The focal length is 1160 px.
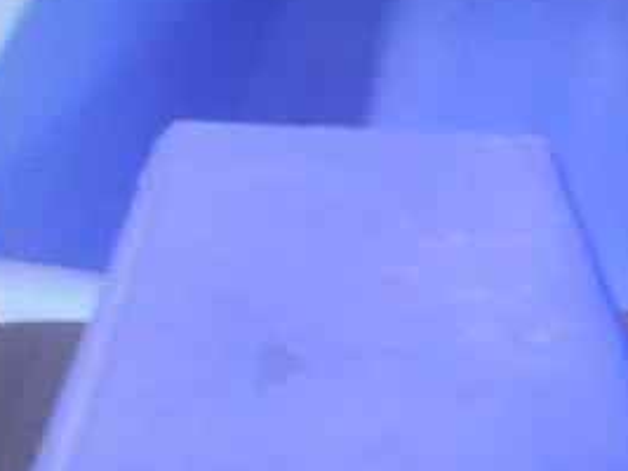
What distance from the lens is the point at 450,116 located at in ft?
1.507

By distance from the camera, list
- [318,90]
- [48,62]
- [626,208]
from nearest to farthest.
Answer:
[48,62], [626,208], [318,90]

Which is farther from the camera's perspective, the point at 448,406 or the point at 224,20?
the point at 224,20

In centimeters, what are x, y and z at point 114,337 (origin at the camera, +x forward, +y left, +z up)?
(9.1, 1.5, -0.8)

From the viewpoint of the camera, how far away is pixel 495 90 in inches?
18.30

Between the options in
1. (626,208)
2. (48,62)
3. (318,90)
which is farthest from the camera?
(318,90)

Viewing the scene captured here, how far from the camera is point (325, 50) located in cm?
48.3

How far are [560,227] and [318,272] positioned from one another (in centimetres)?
2.3

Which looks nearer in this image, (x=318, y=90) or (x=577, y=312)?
(x=577, y=312)

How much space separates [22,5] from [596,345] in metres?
0.233

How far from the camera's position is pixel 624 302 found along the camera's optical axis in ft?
1.361

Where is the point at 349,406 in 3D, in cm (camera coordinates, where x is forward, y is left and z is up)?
(8.6, -0.3, -1.2)

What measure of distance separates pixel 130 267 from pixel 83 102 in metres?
0.244

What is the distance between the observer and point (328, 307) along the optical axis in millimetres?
95

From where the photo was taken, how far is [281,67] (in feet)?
1.577

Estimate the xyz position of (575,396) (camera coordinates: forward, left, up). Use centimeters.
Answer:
(8.7, -1.9, -1.2)

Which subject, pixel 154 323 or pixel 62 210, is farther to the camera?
pixel 62 210

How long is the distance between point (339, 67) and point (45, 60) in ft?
0.625

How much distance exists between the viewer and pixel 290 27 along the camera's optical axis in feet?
1.617

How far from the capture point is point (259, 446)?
8.2cm

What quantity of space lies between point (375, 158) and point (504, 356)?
0.101 feet

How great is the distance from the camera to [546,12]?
1.591 feet
